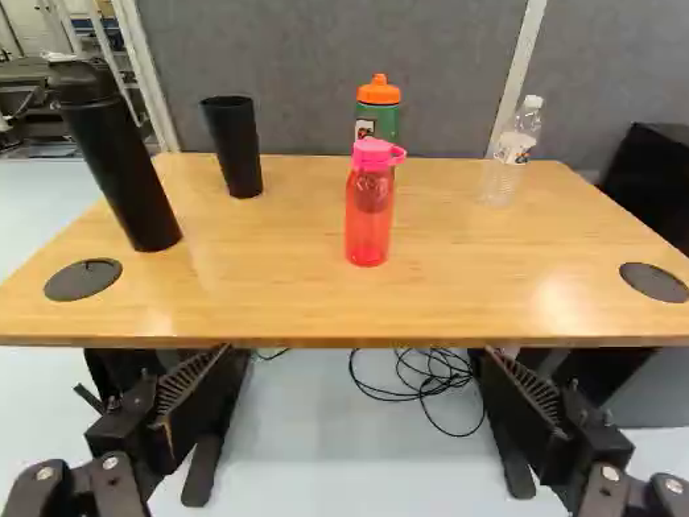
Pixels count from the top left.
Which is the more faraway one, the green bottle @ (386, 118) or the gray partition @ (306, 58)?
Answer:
Farther: the gray partition
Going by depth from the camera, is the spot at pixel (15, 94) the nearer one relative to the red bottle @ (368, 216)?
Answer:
Nope
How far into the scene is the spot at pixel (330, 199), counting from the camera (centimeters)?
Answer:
65.3 cm from the camera.
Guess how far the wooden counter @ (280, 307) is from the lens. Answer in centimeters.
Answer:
The wooden counter @ (280, 307) sits about 40.8 cm away.
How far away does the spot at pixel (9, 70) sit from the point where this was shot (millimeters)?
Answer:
2573 mm, roughly.
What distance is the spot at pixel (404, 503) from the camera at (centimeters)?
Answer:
It's about 76.9 cm away.
